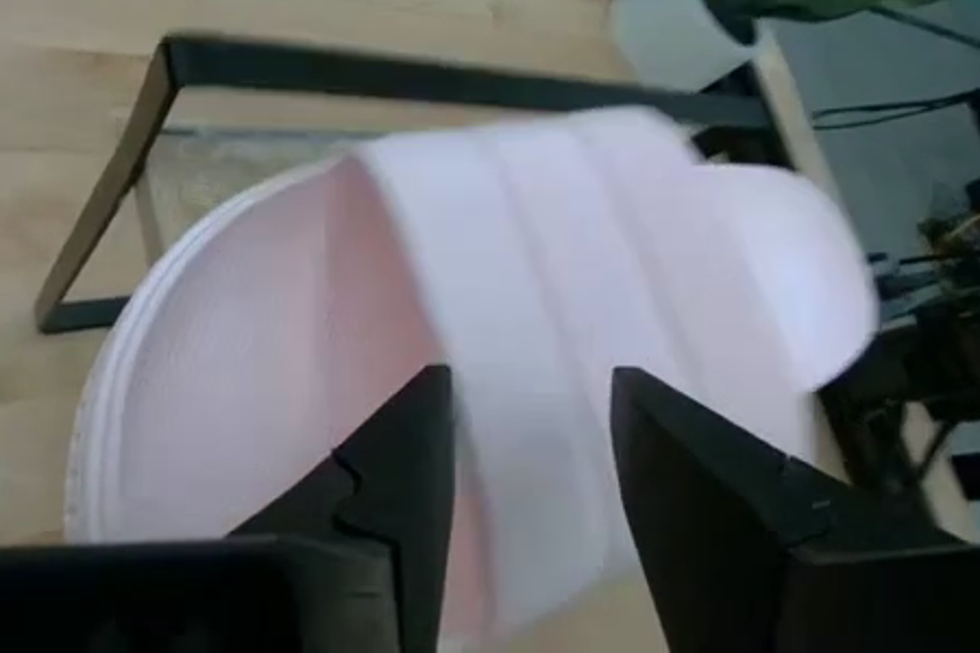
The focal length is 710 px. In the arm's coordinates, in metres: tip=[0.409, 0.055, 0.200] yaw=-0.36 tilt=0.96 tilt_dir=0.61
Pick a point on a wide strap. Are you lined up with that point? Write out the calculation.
Wide strap: pixel (528, 262)
Spot straight below the gripper: (518, 394)
Gap right in the image: about 0.003 m
Gap up in the image: about 0.024 m
Image right, in the arm's axes = (cos(yaw), sin(yaw)) = (cos(-0.36), sin(-0.36)) = (0.936, -0.352)
Image up, in the arm's axes = (-sin(yaw), cos(yaw)) = (0.352, 0.936)
Move = gap right * image right + gap up * image up = 0.003 * (0.936, -0.352) + 0.024 * (0.352, 0.936) = (0.011, 0.021) m
Target = tip + move = (0.409, 0.055) + (0.011, 0.021) = (0.420, 0.076) m
Length of the move = sqrt(0.011^2 + 0.021^2) = 0.024 m
Lined up (within 0.02 m)? 0.024 >= 0.02, so no
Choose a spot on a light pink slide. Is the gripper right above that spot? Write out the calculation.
Light pink slide: pixel (486, 284)
Spot straight below the gripper: (518, 394)
Gap right in the image: about -0.005 m
Gap up in the image: about 0.018 m
Image right, in the arm's axes = (cos(yaw), sin(yaw)) = (cos(-0.36), sin(-0.36)) = (0.936, -0.352)
Image up, in the arm's axes = (-sin(yaw), cos(yaw)) = (0.352, 0.936)
Move = gap right * image right + gap up * image up = -0.005 * (0.936, -0.352) + 0.018 * (0.352, 0.936) = (0.002, 0.019) m
Target = tip + move = (0.409, 0.055) + (0.002, 0.019) = (0.411, 0.074) m
Length of the move = sqrt(0.002^2 + 0.019^2) = 0.019 m
Lined up (within 0.02 m)? 0.019 < 0.02, so yes
